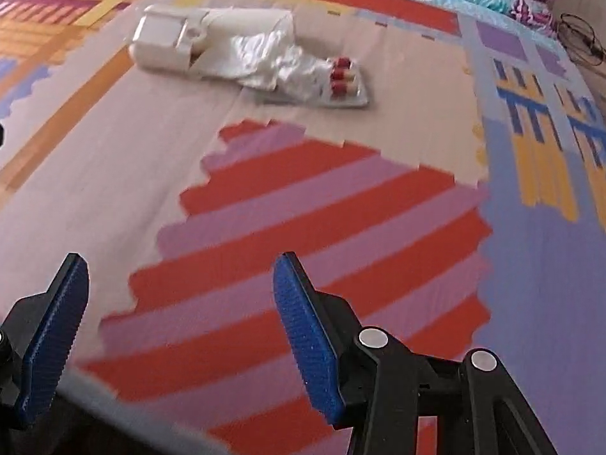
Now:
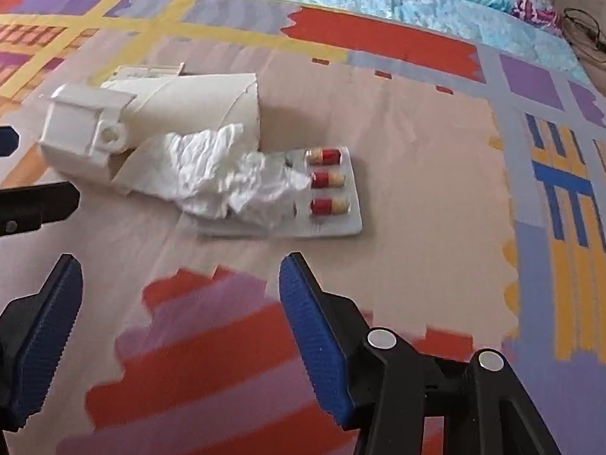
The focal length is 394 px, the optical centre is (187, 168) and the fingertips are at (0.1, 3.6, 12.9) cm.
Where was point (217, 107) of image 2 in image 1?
[265, 24]
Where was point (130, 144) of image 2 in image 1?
[206, 43]
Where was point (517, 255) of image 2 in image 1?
[484, 136]
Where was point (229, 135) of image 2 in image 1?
[277, 36]
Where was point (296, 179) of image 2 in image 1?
[323, 64]
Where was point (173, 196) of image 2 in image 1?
[237, 75]
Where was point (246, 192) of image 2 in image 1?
[290, 67]
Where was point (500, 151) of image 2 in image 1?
[470, 76]
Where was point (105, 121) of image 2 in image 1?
[189, 25]
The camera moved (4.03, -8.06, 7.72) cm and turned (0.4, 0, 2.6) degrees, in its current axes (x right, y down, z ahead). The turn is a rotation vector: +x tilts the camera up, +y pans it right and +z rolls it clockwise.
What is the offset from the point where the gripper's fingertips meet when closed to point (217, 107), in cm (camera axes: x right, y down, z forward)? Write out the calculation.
Same point in image 1: (265, 24)
Lens distortion: too large to triangulate
Depth by eye ≈ 21.7 cm
Right of the camera = (x - centre x) × depth / focal length = (217 - 187) × 21.7 / 394 = 1.7 cm
Down from the camera = (y - centre y) × depth / focal length = (107 - 168) × 21.7 / 394 = -3.4 cm
From the fingertips = (right, down, depth) - fingertips = (1.7, -3.4, 21.7) - (0.1, 3.6, 12.9) = (1.6, -7.0, 8.8) cm
If I closed now, would that point be between the fingertips? no
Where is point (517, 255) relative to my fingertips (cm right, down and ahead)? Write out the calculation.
Same point in image 1: (484, 136)
Lens distortion: too large to triangulate
Depth by eye ≈ 15.4 cm
Right of the camera ≈ 18.0 cm
Down from the camera ≈ 4.7 cm
From the fingertips = (right, down, depth) - fingertips = (18.0, 4.7, 15.4) - (0.1, 3.6, 12.9) = (17.9, 1.1, 2.5) cm
If I closed now, would that point be between the fingertips? no
